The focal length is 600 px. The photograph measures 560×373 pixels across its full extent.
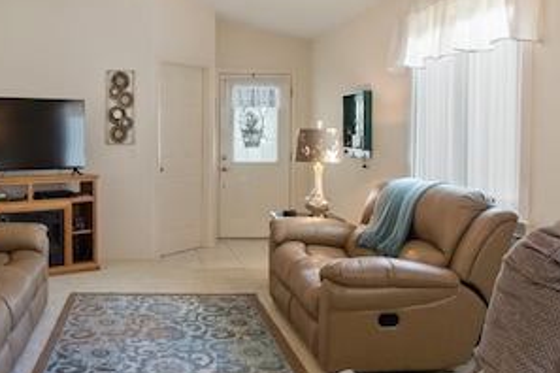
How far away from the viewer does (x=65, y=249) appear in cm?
532

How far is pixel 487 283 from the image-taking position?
3.43 metres

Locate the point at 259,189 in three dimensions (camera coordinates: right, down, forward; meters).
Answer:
(-0.30, 0.04, 7.81)

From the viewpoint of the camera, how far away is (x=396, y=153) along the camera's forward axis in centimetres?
559

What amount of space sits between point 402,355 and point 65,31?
441cm

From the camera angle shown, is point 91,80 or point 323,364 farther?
point 91,80

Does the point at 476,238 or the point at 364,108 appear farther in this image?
the point at 364,108

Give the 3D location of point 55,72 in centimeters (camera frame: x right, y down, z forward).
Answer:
(-224, -115, 574)

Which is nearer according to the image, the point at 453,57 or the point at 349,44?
the point at 453,57

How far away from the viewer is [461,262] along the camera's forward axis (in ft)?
11.5

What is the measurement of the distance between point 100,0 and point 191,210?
2.50 m

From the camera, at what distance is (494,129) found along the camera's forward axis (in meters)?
4.27

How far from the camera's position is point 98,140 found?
19.6ft

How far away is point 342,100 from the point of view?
6.77 m

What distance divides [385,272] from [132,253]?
3553mm

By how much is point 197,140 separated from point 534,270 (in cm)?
588

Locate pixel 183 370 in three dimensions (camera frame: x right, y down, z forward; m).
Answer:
(-0.53, 1.00, 3.22)

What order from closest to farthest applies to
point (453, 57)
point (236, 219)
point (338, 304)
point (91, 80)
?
point (338, 304) → point (453, 57) → point (91, 80) → point (236, 219)

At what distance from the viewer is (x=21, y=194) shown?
527cm

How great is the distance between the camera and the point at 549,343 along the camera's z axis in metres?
1.25

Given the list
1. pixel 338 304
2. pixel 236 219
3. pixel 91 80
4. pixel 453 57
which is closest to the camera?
pixel 338 304

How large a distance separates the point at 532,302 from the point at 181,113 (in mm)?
5744

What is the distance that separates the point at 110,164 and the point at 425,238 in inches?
132
